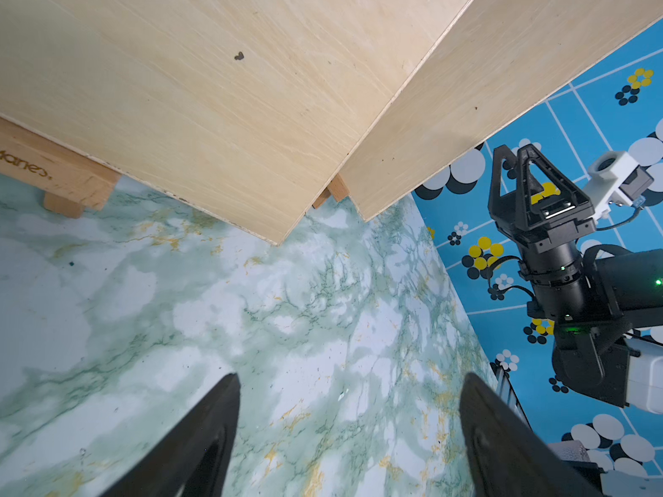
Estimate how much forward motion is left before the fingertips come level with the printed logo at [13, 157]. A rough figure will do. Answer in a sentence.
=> The axial distance from the jaws to the printed logo at [13, 157] is 9 cm.
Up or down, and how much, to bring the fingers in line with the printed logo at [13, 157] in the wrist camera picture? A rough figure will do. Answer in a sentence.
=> For the arm to point straight at the printed logo at [13, 157], its up/down shift in the gripper's own frame is 5 cm up.
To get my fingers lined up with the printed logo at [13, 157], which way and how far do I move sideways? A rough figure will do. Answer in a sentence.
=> The left/right gap between the gripper fingers and the printed logo at [13, 157] measures 17 cm left.
